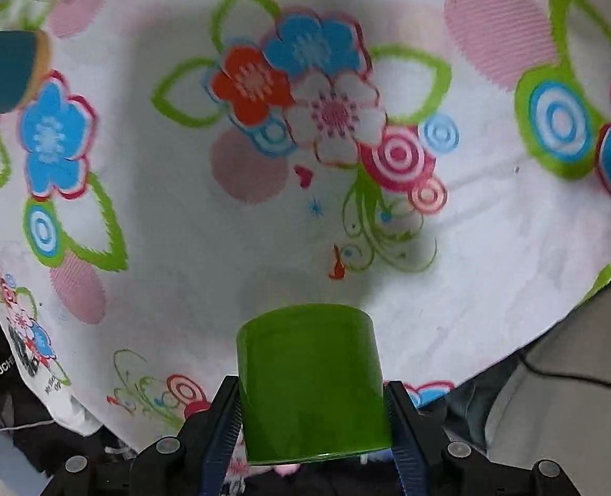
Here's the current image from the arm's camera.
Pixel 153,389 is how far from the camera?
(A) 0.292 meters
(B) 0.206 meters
B
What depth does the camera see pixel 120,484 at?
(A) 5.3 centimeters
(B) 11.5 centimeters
A
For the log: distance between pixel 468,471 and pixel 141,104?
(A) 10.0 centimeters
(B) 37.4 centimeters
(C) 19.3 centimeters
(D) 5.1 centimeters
C
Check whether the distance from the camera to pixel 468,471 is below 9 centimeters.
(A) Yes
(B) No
A
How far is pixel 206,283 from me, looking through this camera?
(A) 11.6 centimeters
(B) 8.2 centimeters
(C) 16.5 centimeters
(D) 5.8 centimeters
C
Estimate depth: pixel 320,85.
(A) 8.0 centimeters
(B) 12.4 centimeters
B
